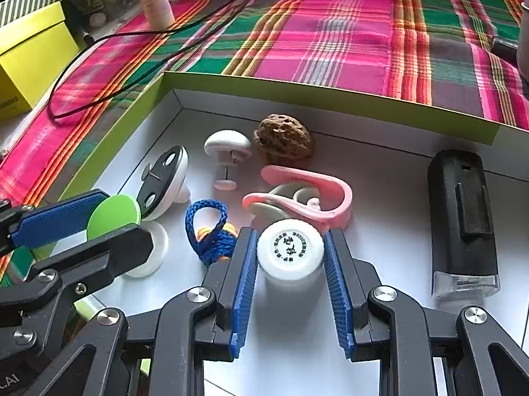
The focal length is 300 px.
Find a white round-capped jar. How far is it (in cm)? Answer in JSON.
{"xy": [290, 248], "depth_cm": 11.4}
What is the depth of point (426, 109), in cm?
12.9
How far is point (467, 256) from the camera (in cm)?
9.7
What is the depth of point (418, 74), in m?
0.195
